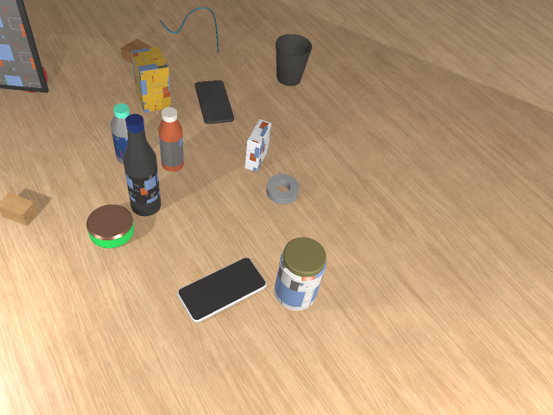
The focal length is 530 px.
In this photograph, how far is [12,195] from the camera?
1.015 metres

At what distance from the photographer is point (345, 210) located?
112.9 cm

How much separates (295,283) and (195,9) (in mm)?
983

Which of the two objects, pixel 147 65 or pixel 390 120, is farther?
pixel 390 120

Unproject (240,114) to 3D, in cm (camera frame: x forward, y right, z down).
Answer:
(128.1, -8.6, -22.4)

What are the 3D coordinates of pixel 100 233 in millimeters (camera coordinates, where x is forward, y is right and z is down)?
(987, -326, 47)

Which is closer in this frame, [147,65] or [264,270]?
[264,270]

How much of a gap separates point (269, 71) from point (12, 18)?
2.095 ft

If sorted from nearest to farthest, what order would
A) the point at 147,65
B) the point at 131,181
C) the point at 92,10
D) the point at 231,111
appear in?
the point at 131,181
the point at 147,65
the point at 231,111
the point at 92,10

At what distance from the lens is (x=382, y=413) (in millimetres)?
870

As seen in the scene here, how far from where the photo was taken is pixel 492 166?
49.70 inches

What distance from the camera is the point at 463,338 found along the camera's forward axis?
97.1 centimetres

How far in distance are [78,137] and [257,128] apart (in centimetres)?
40.1

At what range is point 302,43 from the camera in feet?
4.398

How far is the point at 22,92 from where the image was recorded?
1246 millimetres

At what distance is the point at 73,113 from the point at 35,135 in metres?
0.099

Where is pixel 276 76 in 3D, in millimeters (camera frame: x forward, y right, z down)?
(1386, -1, -341)

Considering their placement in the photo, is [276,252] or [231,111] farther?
[231,111]

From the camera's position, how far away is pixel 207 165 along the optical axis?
1167 mm

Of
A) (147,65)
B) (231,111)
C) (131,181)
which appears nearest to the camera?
(131,181)

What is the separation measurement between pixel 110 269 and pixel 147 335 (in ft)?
0.505

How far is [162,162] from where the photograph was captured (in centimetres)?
113.7

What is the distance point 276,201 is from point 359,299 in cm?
27.0
